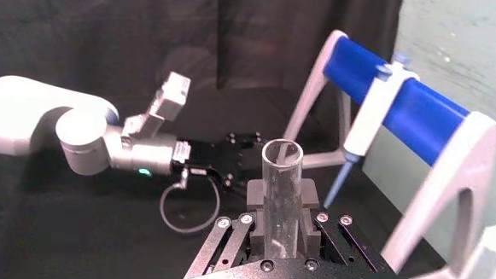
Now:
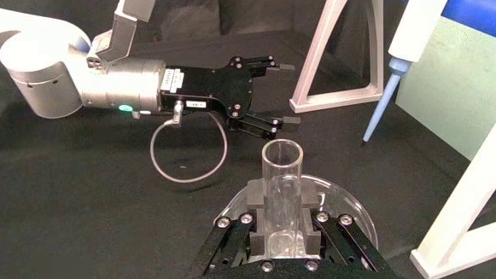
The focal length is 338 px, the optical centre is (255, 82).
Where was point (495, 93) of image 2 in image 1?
hidden
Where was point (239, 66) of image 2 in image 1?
[233, 141]
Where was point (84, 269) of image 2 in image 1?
out of view
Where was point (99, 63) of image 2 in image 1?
[129, 139]
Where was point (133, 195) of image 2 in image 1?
[142, 239]
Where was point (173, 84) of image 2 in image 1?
[182, 155]
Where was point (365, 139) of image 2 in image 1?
[325, 206]
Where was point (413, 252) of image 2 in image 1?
out of view
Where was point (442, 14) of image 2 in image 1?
[383, 124]
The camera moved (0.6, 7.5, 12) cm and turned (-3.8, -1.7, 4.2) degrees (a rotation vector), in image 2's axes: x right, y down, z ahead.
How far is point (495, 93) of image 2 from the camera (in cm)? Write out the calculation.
Same point in image 1: hidden, so can't triangulate
Depth by eye ~ 69.7 cm
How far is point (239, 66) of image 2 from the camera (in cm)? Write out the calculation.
Same point in image 1: (233, 141)
Lens distortion: small
With the camera's turn undone = (233, 141) rotated by (3.8, 1.7, -4.2) degrees = (247, 119)
Disparity in y = 119 - 66 = 53 px
Pixels from centre = 119 - 82 = 37 px
Depth = (focal length * move down - pixels from centre * move ahead) / disparity = (338 * 7.5 - 37 * 12) / 53 = (2535 - 444) / 53 = 2091 / 53 = 39.5 cm
